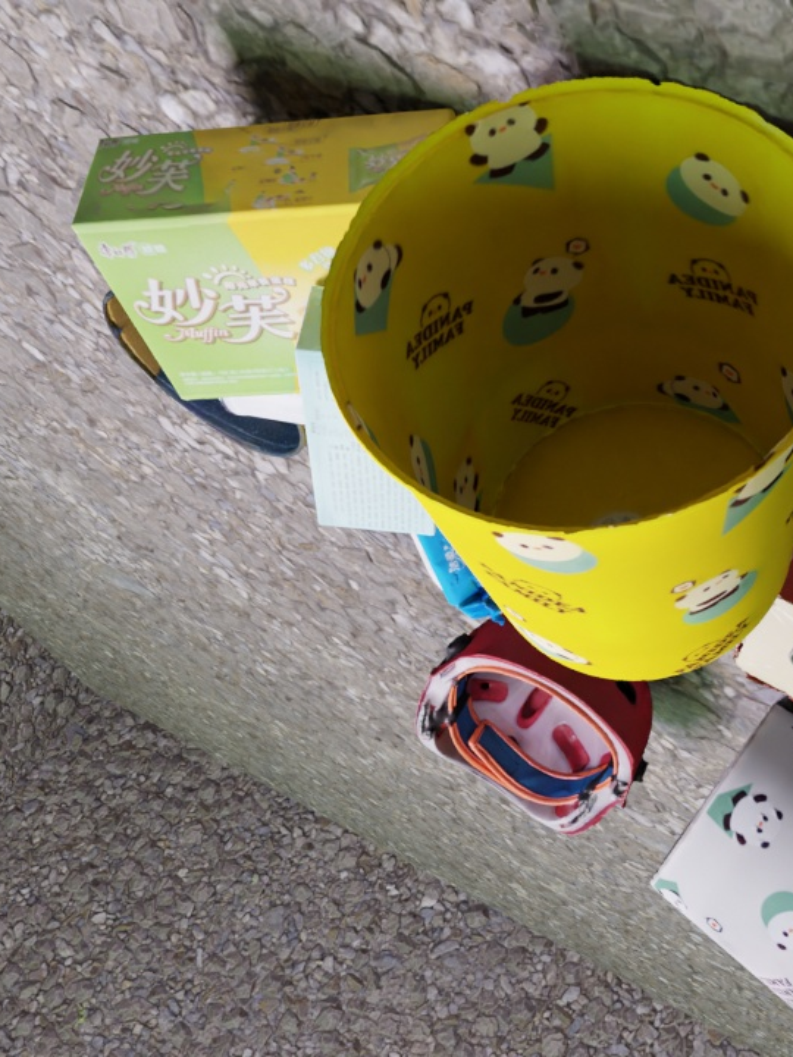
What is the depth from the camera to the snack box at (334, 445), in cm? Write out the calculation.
Edge pixels: (312, 287), (428, 535)
Physical size across the view ≈ 16.0 cm
Apparent size = √((428 − 312)² + (535 − 287)²) = 274 px
Focal length ≈ 1350 px
Distance from the camera = focal length × physical size / apparent size = 1350 × 16.0 / 274 = 78.8 cm
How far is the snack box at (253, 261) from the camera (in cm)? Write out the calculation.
Edge pixels: (73, 228), (451, 112)
Physical size across the view ≈ 22.6 cm
Apparent size = √((451 − 73)² + (228 − 112)²) = 395 px
Distance from the camera = focal length × physical size / apparent size = 1350 × 22.6 / 395 = 77.2 cm
